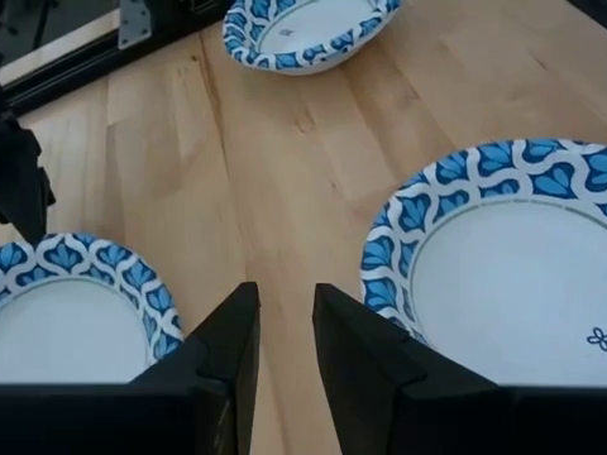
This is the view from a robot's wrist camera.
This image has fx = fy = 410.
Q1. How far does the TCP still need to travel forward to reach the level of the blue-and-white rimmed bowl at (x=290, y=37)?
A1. I'd say 15.8 inches.

